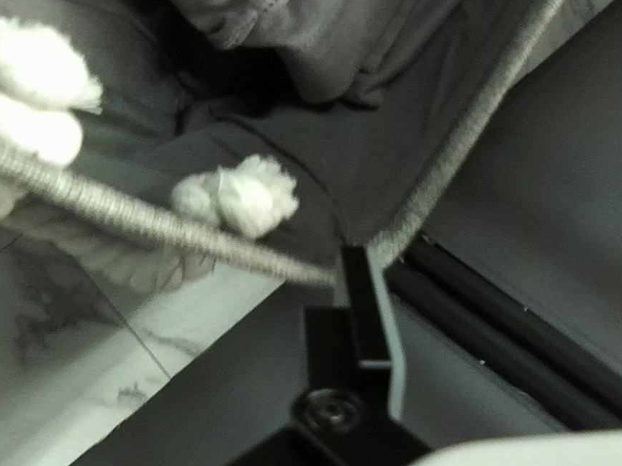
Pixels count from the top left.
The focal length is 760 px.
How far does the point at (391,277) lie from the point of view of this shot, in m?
Estimated at 0.477 metres.
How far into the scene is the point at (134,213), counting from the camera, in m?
Maybe 0.181 metres.
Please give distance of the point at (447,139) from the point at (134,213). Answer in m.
The distance is about 0.131 metres.
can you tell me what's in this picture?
a black gripper is at a light-colored rope, with dark grey fabric, frayed white knots and a pale floor around it.
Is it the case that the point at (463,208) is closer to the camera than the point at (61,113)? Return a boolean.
False
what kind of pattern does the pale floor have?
grey marble-like veining
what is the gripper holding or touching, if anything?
it looks to be gripping a thick, light-colored rope.
